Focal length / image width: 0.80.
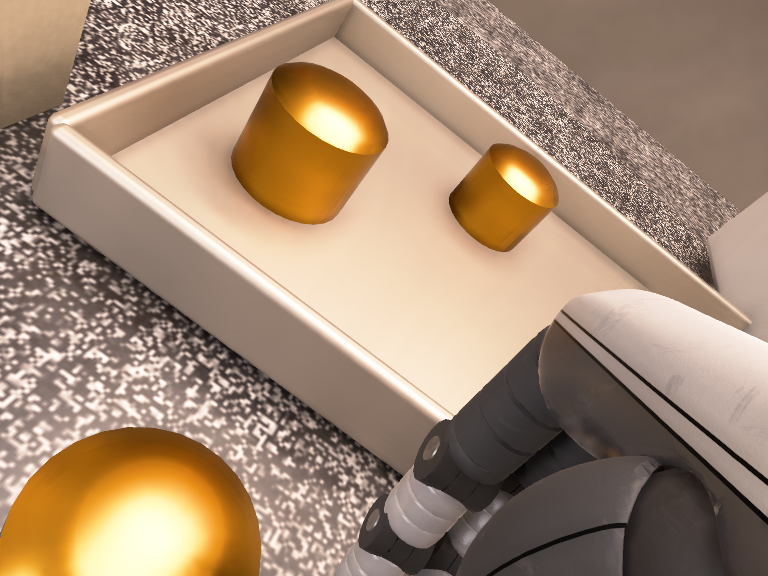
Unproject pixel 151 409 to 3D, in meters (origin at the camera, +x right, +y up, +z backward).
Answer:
(-0.111, -0.058, -0.296)

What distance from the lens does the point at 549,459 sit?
0.20 metres

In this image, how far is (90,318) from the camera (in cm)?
30.8

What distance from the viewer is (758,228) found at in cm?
76.8

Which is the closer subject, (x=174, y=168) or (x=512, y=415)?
(x=512, y=415)

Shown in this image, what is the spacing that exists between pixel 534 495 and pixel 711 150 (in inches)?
73.29

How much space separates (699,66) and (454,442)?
1736mm

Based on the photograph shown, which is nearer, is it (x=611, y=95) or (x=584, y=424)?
(x=584, y=424)

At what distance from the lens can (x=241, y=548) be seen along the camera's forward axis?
20.6cm

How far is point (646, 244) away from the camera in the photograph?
0.65 m

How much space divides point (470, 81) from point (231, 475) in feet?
2.31

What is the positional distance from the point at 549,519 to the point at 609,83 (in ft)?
5.90

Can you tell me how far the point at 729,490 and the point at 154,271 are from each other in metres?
0.29

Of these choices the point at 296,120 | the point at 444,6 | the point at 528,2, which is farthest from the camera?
the point at 528,2

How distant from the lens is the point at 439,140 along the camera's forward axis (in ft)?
2.04

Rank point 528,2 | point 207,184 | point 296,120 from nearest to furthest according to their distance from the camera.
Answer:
point 296,120
point 207,184
point 528,2

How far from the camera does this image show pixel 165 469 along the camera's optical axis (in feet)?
0.67

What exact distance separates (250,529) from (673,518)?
159mm

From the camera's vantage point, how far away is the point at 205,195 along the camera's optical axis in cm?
38.7

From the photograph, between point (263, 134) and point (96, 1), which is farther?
point (96, 1)

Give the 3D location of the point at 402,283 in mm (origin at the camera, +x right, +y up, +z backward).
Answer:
(13, 3, -441)

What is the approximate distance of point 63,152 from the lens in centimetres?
30.0

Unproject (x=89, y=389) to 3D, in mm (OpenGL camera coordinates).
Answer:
(-135, -47, -286)
